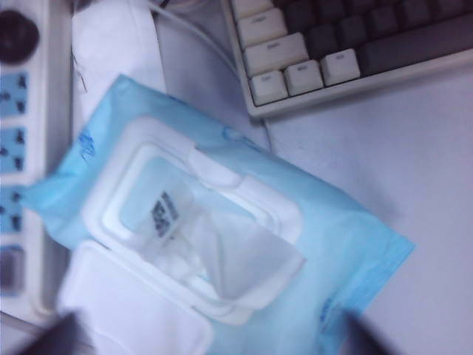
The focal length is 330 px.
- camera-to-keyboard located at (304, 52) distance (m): 0.219
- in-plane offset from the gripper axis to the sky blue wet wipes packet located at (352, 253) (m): 0.070 to the right / 0.048 down
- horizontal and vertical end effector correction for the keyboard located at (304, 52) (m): 0.048 to the right / 0.045 up
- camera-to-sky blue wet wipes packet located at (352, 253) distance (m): 0.188
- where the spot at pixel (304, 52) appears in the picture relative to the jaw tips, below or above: above
